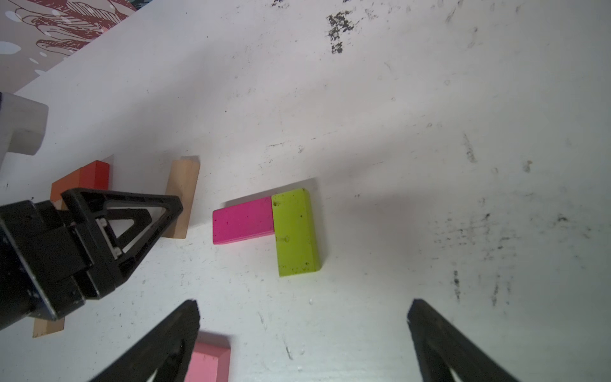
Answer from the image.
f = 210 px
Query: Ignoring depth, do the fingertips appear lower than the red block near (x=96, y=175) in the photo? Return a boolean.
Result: true
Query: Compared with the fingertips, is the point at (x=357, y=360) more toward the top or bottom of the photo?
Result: bottom
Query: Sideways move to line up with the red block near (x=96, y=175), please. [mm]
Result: left by 263 millimetres
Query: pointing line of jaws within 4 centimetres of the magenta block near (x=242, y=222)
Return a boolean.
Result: false
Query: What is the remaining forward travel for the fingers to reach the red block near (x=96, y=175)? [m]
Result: 0.182 metres
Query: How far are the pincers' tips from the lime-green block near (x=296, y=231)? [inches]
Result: 2.9 inches
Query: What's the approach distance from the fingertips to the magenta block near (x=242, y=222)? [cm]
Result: 8.9 centimetres
